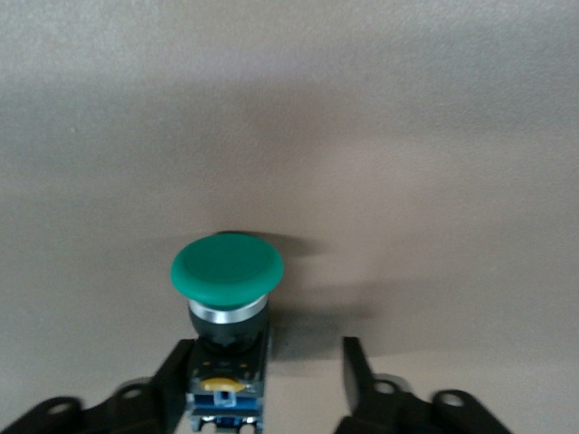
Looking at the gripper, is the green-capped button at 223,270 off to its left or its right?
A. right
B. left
B

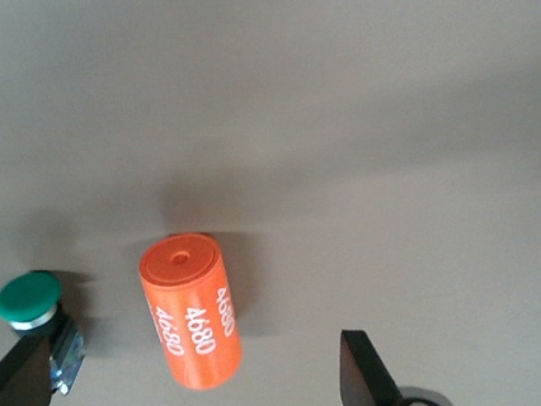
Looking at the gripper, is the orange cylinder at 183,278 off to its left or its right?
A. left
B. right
A

